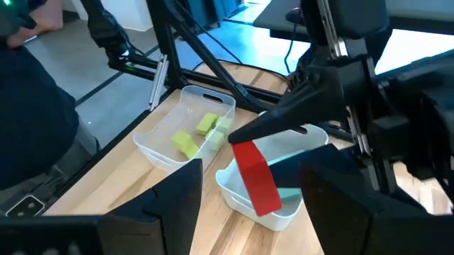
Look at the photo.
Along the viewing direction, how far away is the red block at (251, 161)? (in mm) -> 120 millimetres.
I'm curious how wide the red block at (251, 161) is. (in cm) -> 1.4 centimetres.
